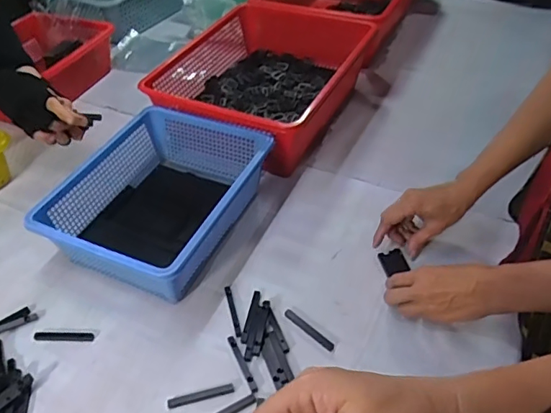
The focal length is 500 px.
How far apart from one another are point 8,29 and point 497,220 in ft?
2.93

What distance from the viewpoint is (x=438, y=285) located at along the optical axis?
1.907 feet

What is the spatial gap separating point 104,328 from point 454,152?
84.8cm

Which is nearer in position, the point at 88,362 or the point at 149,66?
the point at 88,362

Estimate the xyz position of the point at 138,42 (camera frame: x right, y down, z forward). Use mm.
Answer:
(-340, -407, 1237)

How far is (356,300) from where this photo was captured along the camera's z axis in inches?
26.34

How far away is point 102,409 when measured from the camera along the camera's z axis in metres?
0.57

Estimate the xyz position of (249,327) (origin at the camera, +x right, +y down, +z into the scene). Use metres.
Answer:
(-0.033, 0.153, 0.633)

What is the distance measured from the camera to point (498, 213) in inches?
29.87

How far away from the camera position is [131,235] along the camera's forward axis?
29.25 inches

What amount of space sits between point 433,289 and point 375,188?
0.28 meters

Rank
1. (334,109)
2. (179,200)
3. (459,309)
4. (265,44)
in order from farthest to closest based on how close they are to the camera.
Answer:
(265,44)
(334,109)
(179,200)
(459,309)

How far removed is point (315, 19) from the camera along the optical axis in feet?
3.45

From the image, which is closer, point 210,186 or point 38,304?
point 38,304

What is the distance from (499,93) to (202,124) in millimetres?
786

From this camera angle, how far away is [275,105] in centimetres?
94.0

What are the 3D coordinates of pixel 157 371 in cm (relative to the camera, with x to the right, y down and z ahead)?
(-14.4, 20.2, 60.9)

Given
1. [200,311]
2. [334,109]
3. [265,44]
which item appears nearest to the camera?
[200,311]

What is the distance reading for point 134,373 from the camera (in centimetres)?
60.6

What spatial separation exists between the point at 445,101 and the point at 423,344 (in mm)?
710

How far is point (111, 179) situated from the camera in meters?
0.78

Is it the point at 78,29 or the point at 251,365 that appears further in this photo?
the point at 78,29

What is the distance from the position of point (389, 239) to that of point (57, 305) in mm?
473
